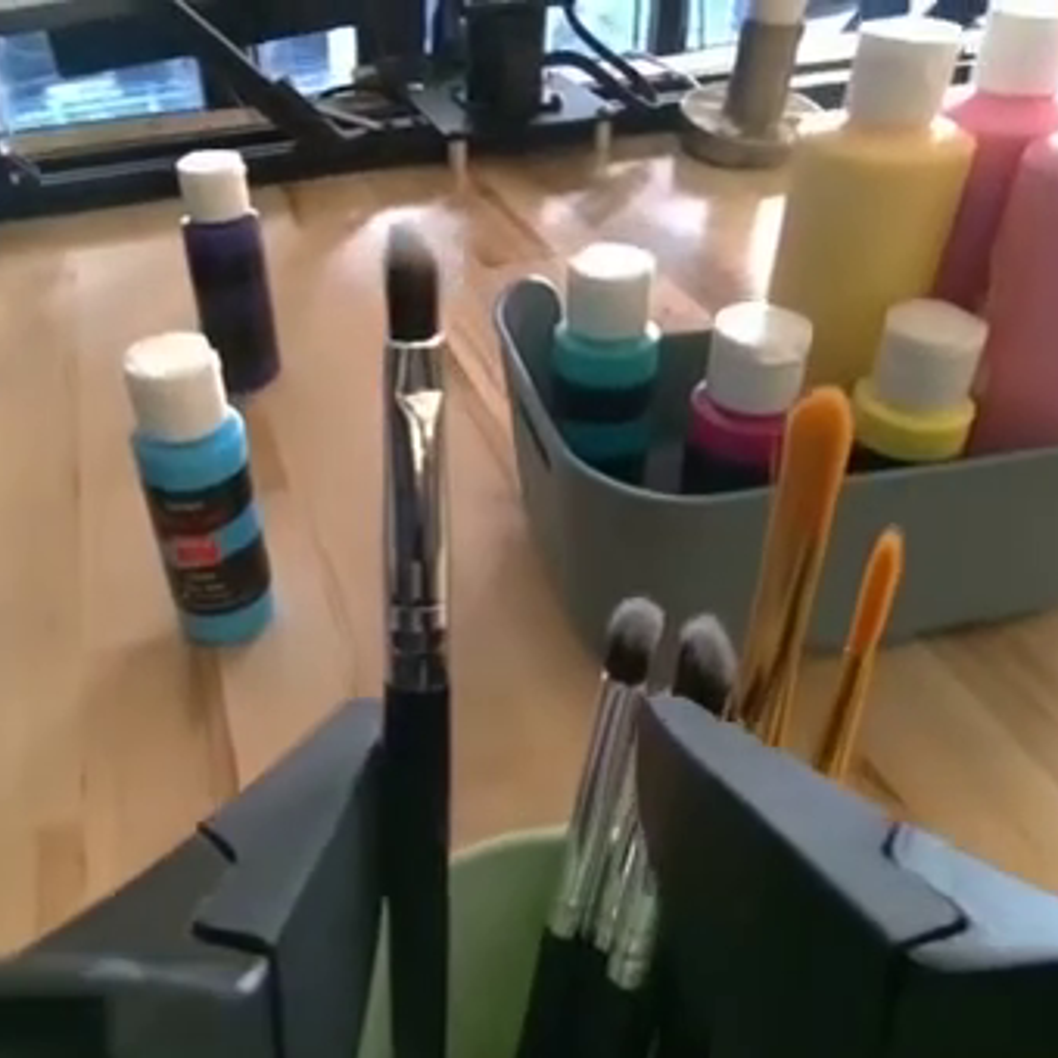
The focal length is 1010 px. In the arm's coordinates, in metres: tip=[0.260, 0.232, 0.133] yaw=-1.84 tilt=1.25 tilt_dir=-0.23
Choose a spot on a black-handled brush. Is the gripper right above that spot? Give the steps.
Black-handled brush: pixel (412, 496)
Spot straight below the gripper: (545, 982)
Error right in the picture ≈ -0.009 m
Error up in the picture ≈ 0.004 m
Picture right, in the arm's axes = (cos(yaw), sin(yaw)) = (cos(-1.84), sin(-1.84)) = (-0.266, -0.964)
Picture up, in the arm's axes = (-sin(yaw), cos(yaw)) = (0.964, -0.266)
Move = error right × picture right + error up × picture up = -0.009 × (-0.266, -0.964) + 0.004 × (0.964, -0.266) = (0.006, 0.008) m
Goal = tip + move = (0.260, 0.232) + (0.006, 0.008) = (0.266, 0.240) m
Distance to move = √(0.006² + 0.008²) = 0.010 m
Lined up (within 0.02 m)? 0.010 < 0.02, so yes
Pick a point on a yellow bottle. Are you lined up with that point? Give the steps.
Yellow bottle: pixel (872, 188)
Spot straight below the gripper: (545, 982)
Error right in the picture ≈ 0.109 m
Error up in the picture ≈ 0.211 m
Picture right, in the arm's axes = (cos(yaw), sin(yaw)) = (cos(-1.84), sin(-1.84)) = (-0.266, -0.964)
Picture up, in the arm's axes = (-sin(yaw), cos(yaw)) = (0.964, -0.266)
Move = error right × picture right + error up × picture up = 0.109 × (-0.266, -0.964) + 0.211 × (0.964, -0.266) = (0.174, -0.161) m
Goal = tip + move = (0.260, 0.232) + (0.174, -0.161) = (0.434, 0.071) m
Distance to move = √(0.174² + (-0.161)²) = 0.237 m
Lined up (within 0.02 m)? 0.237 ≥ 0.02, so no
